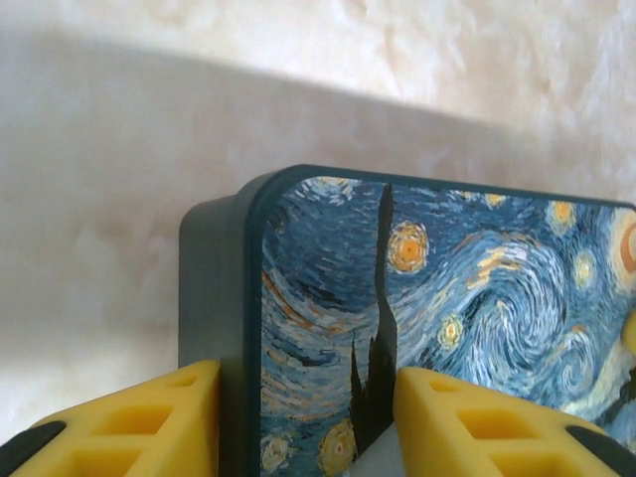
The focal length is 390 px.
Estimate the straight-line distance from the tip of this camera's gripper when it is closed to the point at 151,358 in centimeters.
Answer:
6.9

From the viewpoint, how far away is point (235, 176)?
0.485 ft

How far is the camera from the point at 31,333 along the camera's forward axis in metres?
0.117

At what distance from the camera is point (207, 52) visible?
0.142 m

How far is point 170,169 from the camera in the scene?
13.6 centimetres

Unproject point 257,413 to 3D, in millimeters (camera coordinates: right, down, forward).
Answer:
(-10, 33, 74)

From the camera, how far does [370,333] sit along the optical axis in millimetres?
87

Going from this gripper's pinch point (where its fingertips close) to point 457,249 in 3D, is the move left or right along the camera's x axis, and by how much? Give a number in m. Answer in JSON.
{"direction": "right", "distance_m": 0.037}

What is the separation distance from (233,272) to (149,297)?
0.068 m

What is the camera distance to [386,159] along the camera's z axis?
0.185 metres

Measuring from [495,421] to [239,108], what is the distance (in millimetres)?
129

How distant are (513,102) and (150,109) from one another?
209 mm

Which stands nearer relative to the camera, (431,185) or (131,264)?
(431,185)

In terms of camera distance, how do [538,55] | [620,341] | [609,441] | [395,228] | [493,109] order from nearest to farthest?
[609,441] < [395,228] < [620,341] < [493,109] < [538,55]

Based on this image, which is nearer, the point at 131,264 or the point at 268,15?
the point at 131,264

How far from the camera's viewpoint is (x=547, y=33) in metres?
0.252

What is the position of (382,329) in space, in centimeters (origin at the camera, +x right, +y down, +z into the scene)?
(1.6, 2.0, 8.9)

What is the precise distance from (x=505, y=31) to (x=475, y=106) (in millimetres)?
56

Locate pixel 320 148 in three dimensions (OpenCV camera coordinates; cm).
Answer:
(0.4, -4.0, 16.7)

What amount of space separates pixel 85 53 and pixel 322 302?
0.111 m

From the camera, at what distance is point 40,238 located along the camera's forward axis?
0.117 meters

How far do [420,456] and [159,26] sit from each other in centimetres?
14.9

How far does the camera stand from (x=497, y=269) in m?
0.109

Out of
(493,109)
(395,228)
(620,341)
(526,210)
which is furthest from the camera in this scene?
(493,109)

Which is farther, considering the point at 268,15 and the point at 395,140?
the point at 395,140

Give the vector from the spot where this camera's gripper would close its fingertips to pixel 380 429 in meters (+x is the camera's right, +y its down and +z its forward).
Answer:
(0.015, 0.009, -0.004)

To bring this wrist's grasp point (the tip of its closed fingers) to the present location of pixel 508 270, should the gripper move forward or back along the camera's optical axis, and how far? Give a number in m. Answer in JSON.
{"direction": "forward", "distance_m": 0.018}
